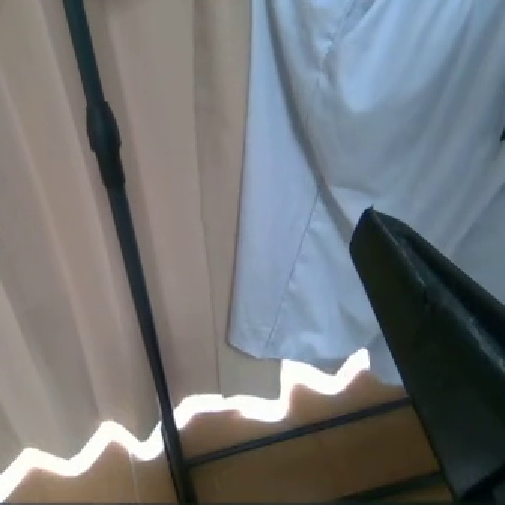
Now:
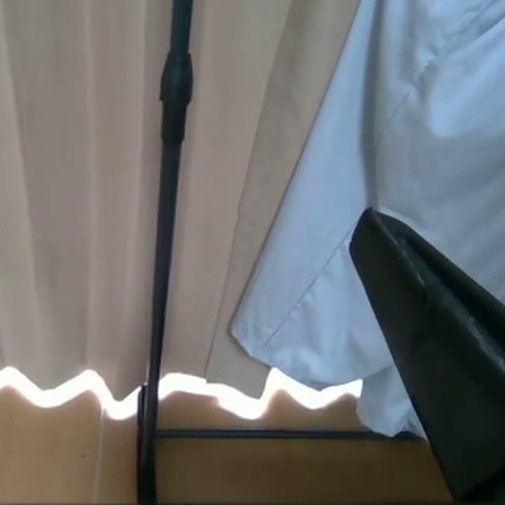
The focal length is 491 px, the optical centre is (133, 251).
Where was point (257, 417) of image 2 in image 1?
[282, 417]
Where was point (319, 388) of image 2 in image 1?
[333, 371]
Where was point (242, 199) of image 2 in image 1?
[202, 215]
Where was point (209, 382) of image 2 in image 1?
[226, 396]
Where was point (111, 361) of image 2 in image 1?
[125, 405]
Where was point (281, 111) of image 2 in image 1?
[212, 126]
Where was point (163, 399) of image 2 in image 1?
[184, 427]
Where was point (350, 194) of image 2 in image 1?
[300, 181]
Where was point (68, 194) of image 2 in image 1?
[35, 257]
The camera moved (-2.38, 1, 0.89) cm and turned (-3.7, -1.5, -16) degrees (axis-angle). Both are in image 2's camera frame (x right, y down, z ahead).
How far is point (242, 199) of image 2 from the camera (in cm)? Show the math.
Match in image 1: (202, 215)
Lens distortion: small
With the camera's turn undone = (202, 215) rotated by (3.7, 1.5, 16) degrees = (227, 206)
Parallax in x = 227 − 242 = -15 px
Pixels from centre = 227 − 133 = 94 px
Depth = (focal length × move right − pixels from centre × move ahead) / parallax = (491 × (-2.38) − 94 × 0.89) / (-15) = (-1168.58 − 83.66) / (-15) = -1252.24 / (-15) = 83.5 cm
